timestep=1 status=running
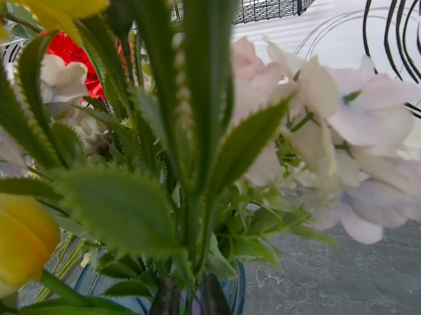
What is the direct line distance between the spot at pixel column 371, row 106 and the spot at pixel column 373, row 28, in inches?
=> 14.6 in
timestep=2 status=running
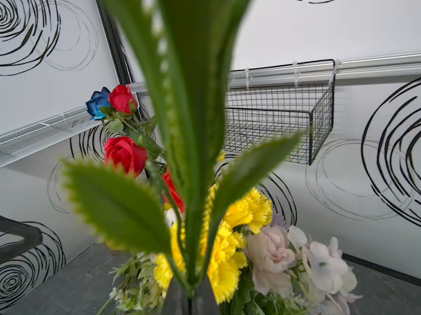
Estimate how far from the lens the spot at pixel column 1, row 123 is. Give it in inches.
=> 23.3 in
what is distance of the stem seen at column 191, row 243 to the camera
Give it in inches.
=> 3.3 in
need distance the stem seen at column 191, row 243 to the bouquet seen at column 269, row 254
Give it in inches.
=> 7.0 in
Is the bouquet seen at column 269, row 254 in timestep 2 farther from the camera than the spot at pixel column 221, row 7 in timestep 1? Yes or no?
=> yes
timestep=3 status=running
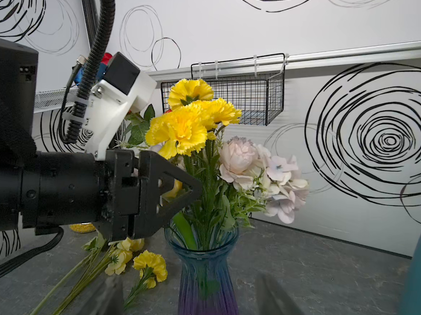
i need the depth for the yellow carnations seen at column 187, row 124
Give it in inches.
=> 9.4 in
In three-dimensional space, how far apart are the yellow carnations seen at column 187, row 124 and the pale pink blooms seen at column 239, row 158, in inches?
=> 3.2 in
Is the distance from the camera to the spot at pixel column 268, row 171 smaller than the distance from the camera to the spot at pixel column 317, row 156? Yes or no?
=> yes
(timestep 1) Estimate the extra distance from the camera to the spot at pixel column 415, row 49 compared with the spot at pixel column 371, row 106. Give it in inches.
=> 10.7 in
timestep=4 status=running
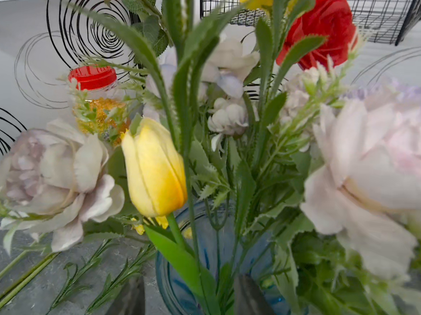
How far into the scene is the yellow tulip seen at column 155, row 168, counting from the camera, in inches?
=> 4.3 in
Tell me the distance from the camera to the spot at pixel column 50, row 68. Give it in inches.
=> 23.9 in
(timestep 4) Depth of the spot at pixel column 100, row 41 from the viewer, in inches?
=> 26.9 in
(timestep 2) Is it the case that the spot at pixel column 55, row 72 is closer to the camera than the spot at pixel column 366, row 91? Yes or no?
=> no
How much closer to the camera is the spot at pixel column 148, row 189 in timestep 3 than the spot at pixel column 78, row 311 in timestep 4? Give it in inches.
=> 5.7 in
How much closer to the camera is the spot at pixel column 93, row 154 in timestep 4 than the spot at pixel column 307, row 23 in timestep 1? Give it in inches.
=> 12.0 in
